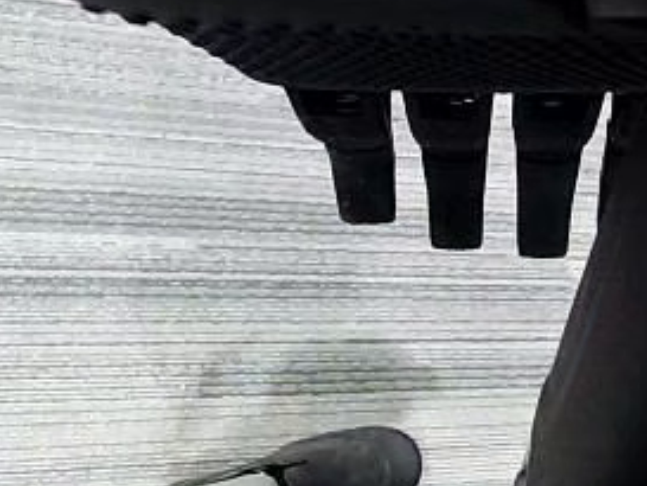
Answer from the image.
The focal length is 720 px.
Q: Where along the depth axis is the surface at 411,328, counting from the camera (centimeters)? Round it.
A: approximately 57 centimeters
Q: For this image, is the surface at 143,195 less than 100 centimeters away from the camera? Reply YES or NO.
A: YES
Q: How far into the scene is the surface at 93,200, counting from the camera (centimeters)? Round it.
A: approximately 59 centimeters
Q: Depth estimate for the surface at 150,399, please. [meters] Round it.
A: approximately 0.57 meters
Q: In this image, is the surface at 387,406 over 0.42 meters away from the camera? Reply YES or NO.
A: YES
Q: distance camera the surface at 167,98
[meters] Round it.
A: approximately 0.60 meters
